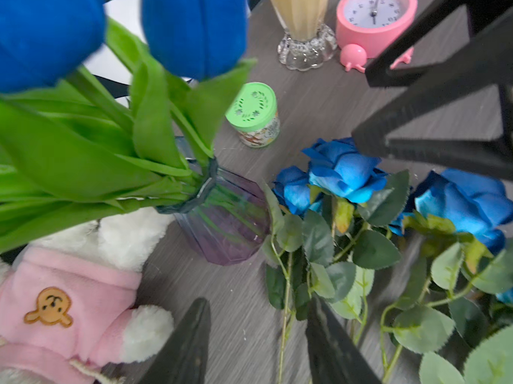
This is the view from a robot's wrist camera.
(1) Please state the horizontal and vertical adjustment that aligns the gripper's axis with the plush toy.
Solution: 18.2 centimeters to the left, 13.4 centimeters down.
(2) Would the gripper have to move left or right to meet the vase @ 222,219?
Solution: Left.
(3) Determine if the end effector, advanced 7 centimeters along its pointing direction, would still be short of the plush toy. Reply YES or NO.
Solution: YES.
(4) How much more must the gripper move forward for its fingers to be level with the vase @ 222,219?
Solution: Approximately 11.5 centimeters.
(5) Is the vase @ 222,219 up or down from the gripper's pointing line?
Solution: Down.
